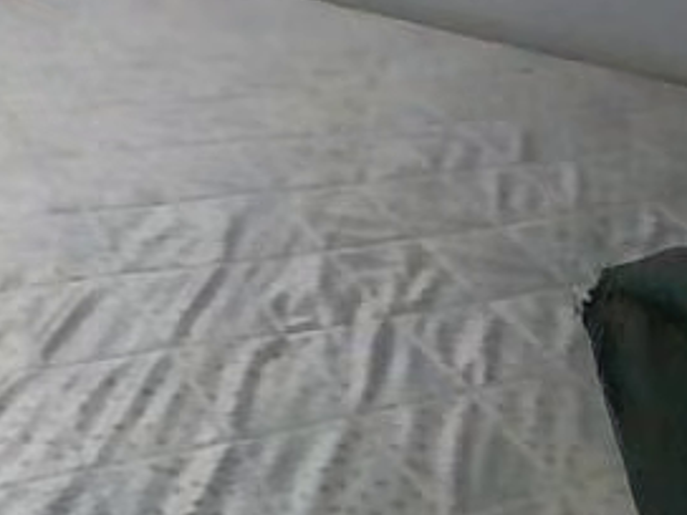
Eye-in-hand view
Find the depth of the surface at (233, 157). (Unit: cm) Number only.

99

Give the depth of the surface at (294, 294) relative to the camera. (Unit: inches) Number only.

33

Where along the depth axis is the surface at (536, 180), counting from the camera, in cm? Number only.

107

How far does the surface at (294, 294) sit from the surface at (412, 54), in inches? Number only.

22

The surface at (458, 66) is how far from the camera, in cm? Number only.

128

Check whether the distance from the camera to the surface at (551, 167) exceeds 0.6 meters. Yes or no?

Yes.

